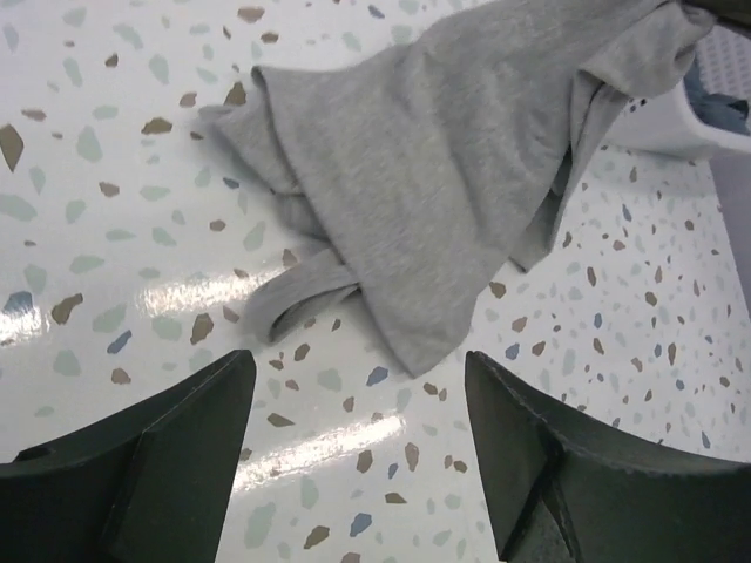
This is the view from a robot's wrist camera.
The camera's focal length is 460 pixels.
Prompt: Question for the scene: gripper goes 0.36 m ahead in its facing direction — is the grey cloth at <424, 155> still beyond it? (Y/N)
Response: N.

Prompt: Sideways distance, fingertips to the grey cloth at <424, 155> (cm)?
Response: Right by 4.1 cm.

